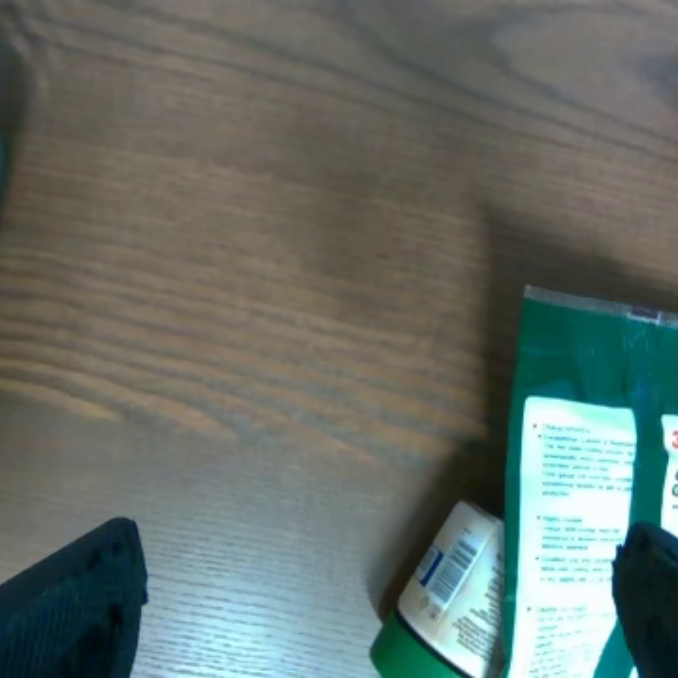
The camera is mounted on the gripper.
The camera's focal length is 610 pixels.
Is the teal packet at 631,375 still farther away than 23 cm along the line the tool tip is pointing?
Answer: No
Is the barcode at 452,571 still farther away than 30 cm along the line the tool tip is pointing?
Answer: No
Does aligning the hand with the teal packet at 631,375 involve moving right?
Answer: Yes
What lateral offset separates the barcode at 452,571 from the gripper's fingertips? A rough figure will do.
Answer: 3 cm to the right
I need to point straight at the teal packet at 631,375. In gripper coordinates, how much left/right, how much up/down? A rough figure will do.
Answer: 11 cm to the right and 6 cm down
